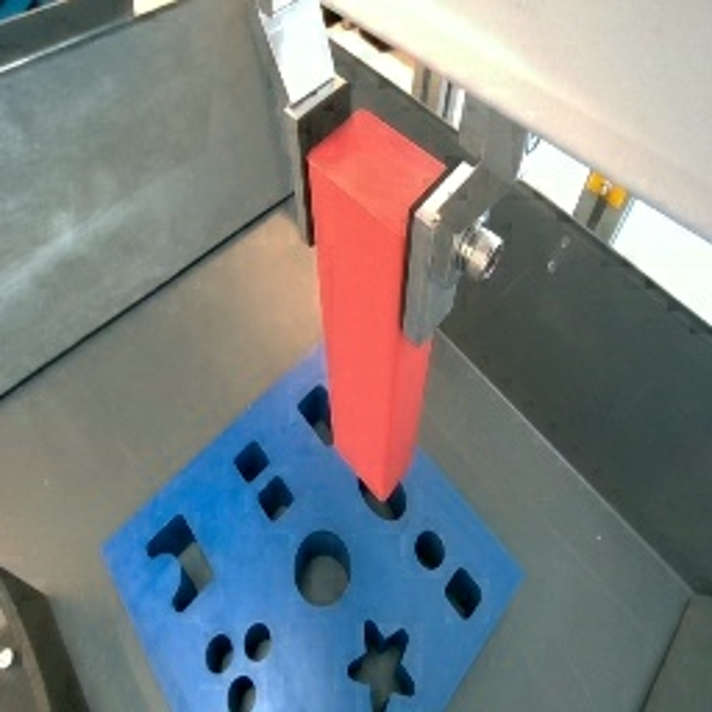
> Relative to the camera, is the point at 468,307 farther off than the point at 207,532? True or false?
true
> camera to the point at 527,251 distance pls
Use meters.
0.393 m
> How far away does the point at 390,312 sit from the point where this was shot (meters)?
0.134 m
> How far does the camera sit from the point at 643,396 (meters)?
0.354 m
